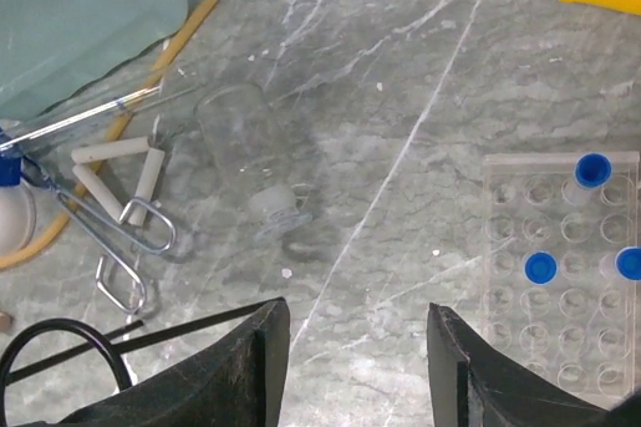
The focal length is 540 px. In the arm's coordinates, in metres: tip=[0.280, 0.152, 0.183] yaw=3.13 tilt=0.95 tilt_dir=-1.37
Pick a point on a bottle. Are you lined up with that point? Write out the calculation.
Bottle: at (239, 126)
Spot straight below the gripper: (456, 293)
Error right in the image ≈ -0.135 m
Error up in the image ≈ 0.106 m
Image right, in the arm's axes = (cos(yaw), sin(yaw)) = (cos(3.13), sin(3.13)) = (-1.000, 0.012)
Image up, in the arm's axes = (-sin(yaw), cos(yaw)) = (-0.012, -1.000)
Move = error right · image right + error up · image up = -0.135 · (-1.000, 0.012) + 0.106 · (-0.012, -1.000) = (0.134, -0.108) m
Target = tip + move = (0.280, 0.152) + (0.134, -0.108) = (0.414, 0.044) m
Distance to move = √(0.134² + (-0.108)²) = 0.172 m
Lined up (within 0.02 m)? 0.172 ≥ 0.02, so no
